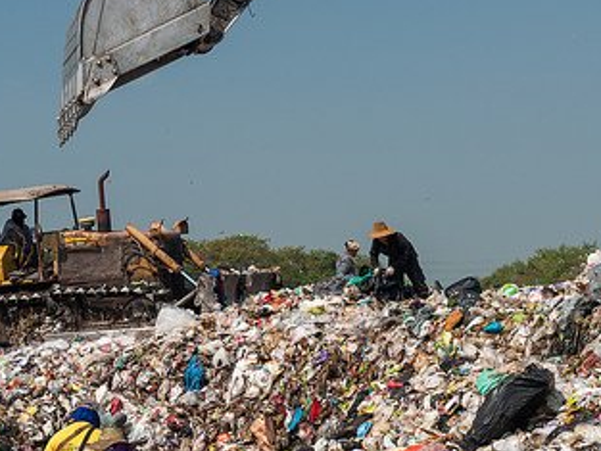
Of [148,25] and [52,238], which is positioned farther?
[52,238]

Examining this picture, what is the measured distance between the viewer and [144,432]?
46.6 ft

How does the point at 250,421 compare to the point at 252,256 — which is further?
the point at 252,256

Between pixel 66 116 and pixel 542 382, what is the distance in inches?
164

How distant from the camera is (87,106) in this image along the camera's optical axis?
8338mm

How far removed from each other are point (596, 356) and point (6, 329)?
1251cm

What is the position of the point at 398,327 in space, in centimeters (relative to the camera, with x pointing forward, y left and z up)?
(1360, -95, -99)

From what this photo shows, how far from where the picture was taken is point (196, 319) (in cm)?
1773

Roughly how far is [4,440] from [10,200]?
927 centimetres

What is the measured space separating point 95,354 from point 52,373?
0.75m

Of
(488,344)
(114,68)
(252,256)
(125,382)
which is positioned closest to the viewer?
(114,68)

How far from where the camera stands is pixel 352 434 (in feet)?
39.6

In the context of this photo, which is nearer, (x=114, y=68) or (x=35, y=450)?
(x=114, y=68)

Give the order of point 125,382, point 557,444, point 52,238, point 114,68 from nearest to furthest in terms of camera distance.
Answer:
point 114,68, point 557,444, point 125,382, point 52,238

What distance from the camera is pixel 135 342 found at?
1806 centimetres

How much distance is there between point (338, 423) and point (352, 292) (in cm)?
393

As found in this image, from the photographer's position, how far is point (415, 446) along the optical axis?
1084 centimetres

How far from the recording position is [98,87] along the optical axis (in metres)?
8.29

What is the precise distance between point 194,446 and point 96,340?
6.04 m

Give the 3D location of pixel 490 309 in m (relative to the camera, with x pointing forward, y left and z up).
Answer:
(13.26, -1.79, -0.80)

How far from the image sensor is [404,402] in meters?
12.1

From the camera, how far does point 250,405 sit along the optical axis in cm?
1375

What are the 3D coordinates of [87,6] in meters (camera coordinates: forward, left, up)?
(8.40, 1.28, 1.32)
